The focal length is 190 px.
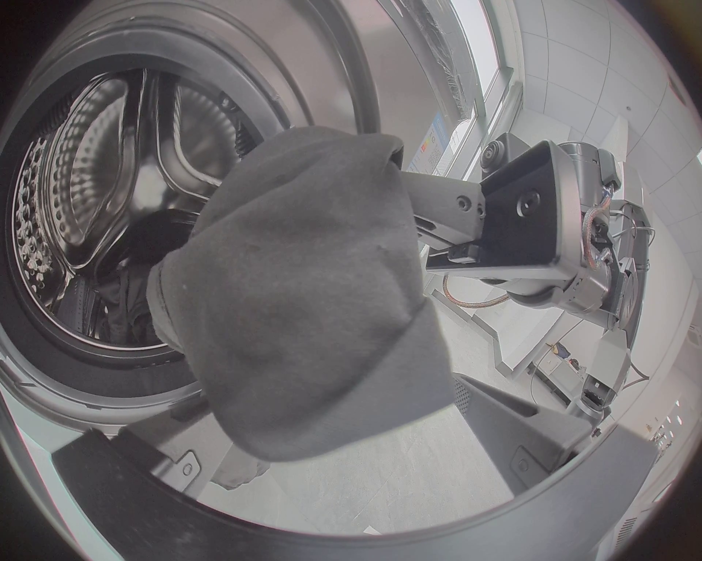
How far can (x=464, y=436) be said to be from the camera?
0.61m

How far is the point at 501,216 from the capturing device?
67 millimetres

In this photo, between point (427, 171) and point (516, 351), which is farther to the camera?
point (516, 351)

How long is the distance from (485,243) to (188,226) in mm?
454

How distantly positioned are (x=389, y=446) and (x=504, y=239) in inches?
27.86

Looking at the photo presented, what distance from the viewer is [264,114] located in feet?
0.26

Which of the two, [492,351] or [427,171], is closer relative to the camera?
[427,171]

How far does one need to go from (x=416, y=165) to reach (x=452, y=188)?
0.16 metres

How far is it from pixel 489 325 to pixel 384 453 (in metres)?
2.29

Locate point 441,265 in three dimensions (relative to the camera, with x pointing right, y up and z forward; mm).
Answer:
(57, 10, 112)

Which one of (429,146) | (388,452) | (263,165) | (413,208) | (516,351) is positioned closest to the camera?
(263,165)

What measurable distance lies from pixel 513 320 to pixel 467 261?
2.38m

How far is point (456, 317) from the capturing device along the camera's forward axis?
2.02 meters

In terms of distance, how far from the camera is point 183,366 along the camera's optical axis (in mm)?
181

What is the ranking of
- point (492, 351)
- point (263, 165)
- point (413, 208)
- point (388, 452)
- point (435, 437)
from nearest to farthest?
point (263, 165)
point (413, 208)
point (388, 452)
point (435, 437)
point (492, 351)

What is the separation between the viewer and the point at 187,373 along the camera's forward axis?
0.565ft

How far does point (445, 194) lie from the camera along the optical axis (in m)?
0.07

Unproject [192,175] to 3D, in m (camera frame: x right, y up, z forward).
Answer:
(-0.279, 0.188, 0.248)

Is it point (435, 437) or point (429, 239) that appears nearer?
point (429, 239)

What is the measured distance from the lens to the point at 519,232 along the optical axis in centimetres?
5.6

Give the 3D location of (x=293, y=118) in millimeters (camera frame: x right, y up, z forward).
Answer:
(-37, 104, 96)

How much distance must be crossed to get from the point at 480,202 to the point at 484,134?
2395mm

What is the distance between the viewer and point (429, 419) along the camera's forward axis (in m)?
0.65
